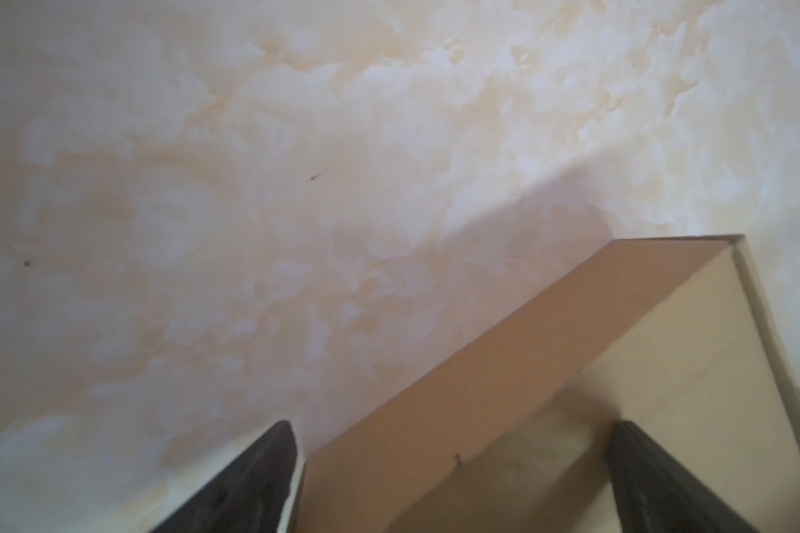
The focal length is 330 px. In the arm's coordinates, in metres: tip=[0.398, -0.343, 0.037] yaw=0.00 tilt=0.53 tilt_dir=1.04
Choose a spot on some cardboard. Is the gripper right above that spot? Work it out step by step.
Cardboard: at (473, 462)
Going straight down, the gripper lands at: (446, 443)
Gap right in the picture ≈ 0.001 m
Gap up in the picture ≈ 0.004 m
Picture right, in the arm's axes = (cos(yaw), sin(yaw)) = (cos(0.00), sin(0.00)) = (1.000, 0.000)
Picture up, in the arm's axes = (-sin(yaw), cos(yaw)) = (0.000, 1.000)
Move = gap right × picture right + gap up × picture up = 0.001 × (1.000, 0.000) + 0.004 × (0.000, 1.000) = (0.001, 0.004) m
Target = tip + move = (0.398, -0.343) + (0.001, 0.004) = (0.399, -0.339) m
Length of the move = √(0.001² + 0.004²) = 0.004 m
Lined up (within 0.02 m)? 0.004 < 0.02, so yes
